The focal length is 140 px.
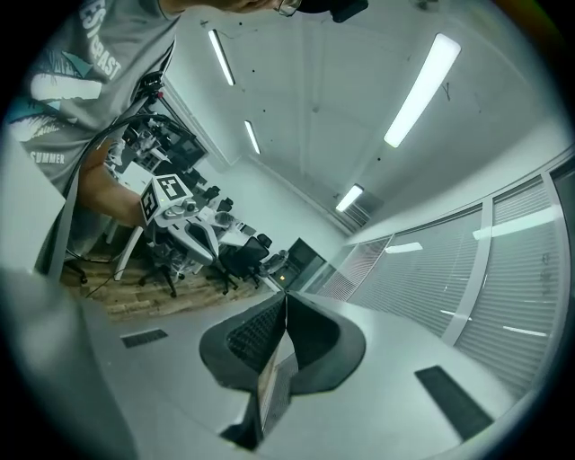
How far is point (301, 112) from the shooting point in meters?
2.22

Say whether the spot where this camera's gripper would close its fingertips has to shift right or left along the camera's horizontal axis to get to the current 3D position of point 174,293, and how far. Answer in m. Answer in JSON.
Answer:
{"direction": "left", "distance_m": 1.318}

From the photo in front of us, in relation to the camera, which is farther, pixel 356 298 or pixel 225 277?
pixel 225 277

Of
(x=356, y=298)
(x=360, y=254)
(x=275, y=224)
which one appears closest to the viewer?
(x=356, y=298)

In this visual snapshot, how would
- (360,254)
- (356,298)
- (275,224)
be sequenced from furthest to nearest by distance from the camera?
1. (275,224)
2. (360,254)
3. (356,298)

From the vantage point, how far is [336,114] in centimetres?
192.1

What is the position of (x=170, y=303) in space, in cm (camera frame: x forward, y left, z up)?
(111.0, 130.1, -85.1)

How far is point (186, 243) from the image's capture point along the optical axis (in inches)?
7.61

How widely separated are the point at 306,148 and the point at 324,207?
1.76 meters

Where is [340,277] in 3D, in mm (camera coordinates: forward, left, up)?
(2181, -927, -873)

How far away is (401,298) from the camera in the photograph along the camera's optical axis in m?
0.75

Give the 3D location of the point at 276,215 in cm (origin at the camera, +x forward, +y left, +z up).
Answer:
(431.2, 35.4, 37.2)

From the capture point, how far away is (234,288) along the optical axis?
2415mm

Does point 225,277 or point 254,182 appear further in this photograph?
point 254,182

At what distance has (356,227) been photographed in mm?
3639

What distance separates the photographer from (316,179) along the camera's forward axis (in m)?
4.07

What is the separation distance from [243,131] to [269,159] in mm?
1389

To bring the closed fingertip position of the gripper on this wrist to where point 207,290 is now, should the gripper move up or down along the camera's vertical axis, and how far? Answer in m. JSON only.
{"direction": "down", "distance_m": 0.926}

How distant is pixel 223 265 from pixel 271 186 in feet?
10.42

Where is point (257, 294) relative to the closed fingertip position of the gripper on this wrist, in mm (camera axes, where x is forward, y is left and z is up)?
(2857, 696, -1536)

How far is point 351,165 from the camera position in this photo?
2.72 metres

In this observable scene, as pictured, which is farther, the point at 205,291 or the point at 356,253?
the point at 356,253

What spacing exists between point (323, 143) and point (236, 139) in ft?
11.29

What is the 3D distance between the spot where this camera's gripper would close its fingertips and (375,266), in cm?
177.1

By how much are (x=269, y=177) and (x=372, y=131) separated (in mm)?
3440

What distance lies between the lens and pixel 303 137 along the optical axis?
2832mm

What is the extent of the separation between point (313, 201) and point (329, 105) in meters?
2.55
